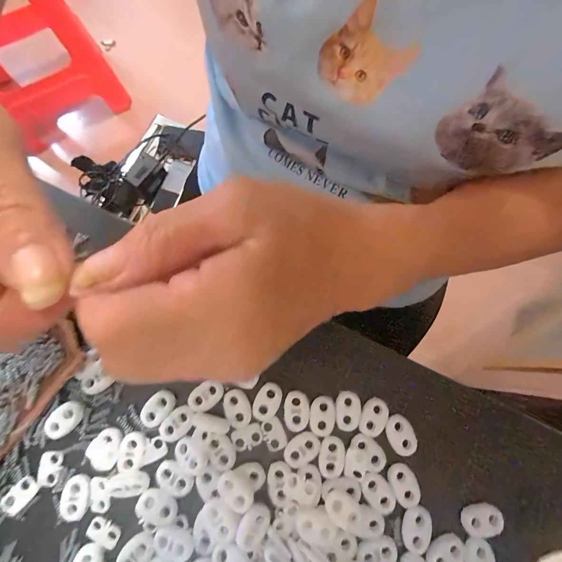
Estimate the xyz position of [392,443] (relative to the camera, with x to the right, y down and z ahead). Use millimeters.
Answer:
(66, 97, 184)

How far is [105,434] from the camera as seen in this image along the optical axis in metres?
0.184

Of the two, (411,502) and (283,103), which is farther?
(283,103)

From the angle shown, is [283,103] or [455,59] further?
[283,103]

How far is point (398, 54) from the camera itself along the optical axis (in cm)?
16.2

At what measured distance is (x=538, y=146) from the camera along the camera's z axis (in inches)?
6.22

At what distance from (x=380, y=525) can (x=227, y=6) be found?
0.304 meters

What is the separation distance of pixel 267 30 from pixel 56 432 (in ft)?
0.846

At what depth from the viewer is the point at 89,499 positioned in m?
0.178

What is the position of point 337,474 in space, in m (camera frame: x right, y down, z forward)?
(0.033, 0.112, 0.179)

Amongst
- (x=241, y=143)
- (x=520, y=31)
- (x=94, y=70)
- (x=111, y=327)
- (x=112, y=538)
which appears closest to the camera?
(x=111, y=327)

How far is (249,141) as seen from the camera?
28.6 centimetres

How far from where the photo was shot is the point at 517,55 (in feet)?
0.455

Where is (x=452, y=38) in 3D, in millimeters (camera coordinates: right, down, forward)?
(82, -116, 148)

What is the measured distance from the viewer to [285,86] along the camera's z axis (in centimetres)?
19.3

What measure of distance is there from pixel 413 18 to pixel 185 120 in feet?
4.045

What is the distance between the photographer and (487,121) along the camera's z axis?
0.514ft

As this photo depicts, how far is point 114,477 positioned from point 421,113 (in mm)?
268

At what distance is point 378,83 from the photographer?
17.3cm

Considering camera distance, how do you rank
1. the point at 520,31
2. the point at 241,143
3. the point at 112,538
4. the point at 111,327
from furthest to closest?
the point at 241,143 → the point at 112,538 → the point at 520,31 → the point at 111,327

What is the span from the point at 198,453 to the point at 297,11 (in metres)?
0.247

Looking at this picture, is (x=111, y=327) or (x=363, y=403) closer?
(x=111, y=327)

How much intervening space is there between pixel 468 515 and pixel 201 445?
15.7 cm
